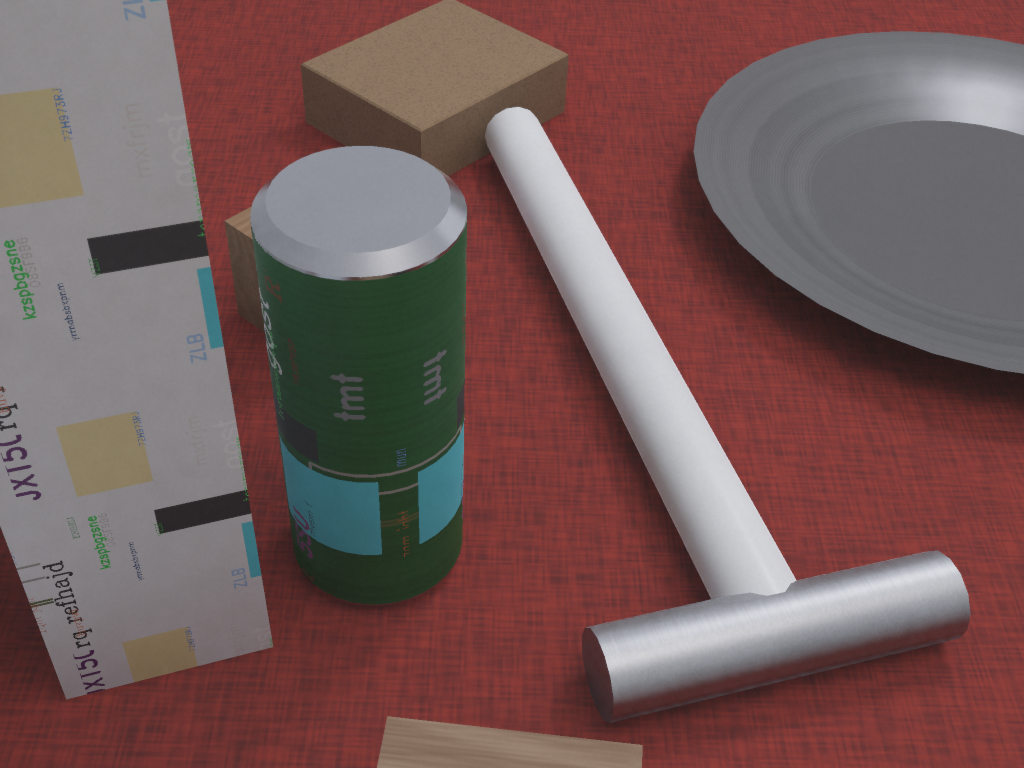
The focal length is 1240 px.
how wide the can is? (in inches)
2.0 in

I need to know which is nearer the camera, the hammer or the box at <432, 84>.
The hammer

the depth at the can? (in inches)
12.0 in

